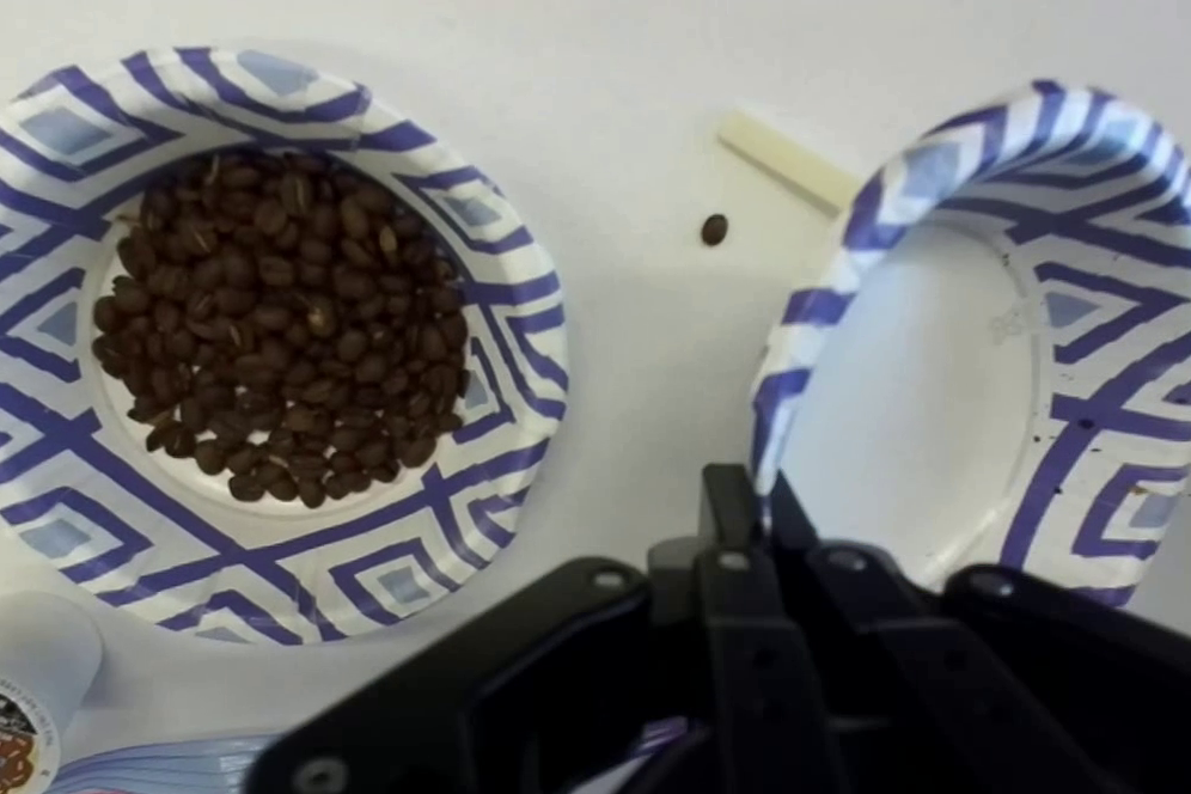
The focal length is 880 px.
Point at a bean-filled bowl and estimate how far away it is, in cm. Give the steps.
Location: (244, 294)
Endpoints: (146, 619), (341, 79)
Span in the image = √((341 − 146)² + (619 − 79)²) = 574 px
True span ≈ 14.5 cm
Distance from the camera = focal length × true span / span in the image = 880 × 14.5 / 574 = 22.2 cm
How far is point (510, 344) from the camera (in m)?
0.225
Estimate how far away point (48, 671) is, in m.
0.237
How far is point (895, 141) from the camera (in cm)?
24.5
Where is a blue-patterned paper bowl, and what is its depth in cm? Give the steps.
Location: (270, 572)
Endpoints: (148, 619), (339, 81)
Span in the image = √((339 − 148)² + (619 − 81)²) = 571 px
True span ≈ 14.4 cm
Distance from the camera = focal length × true span / span in the image = 880 × 14.4 / 571 = 22.2 cm
